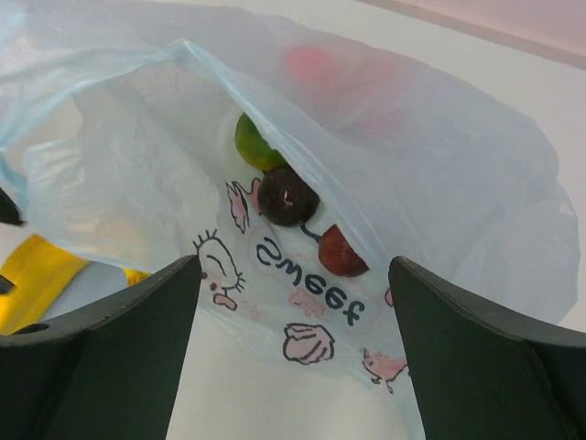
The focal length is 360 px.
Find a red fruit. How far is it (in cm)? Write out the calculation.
Location: (342, 252)
Edges: (322, 236), (353, 276)
Span in pixels = √((353 - 322)² + (276 - 236)²) = 51 px
True span ≈ 4.9 cm
Depth = focal length · true span / span in pixels = 360 · 4.9 / 51 = 34.6 cm
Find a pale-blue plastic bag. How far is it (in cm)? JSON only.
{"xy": [412, 156], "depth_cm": 40.7}
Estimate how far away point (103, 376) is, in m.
0.077
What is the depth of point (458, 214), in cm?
38.1
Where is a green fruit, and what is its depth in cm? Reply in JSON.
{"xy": [256, 145], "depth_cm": 37.9}
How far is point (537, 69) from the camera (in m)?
0.448
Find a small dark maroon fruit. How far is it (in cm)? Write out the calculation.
Location: (287, 195)
Edges: (263, 177), (306, 222)
Span in pixels = √((306 - 263)² + (222 - 177)²) = 62 px
True span ≈ 6.3 cm
Depth = focal length · true span / span in pixels = 360 · 6.3 / 62 = 36.6 cm
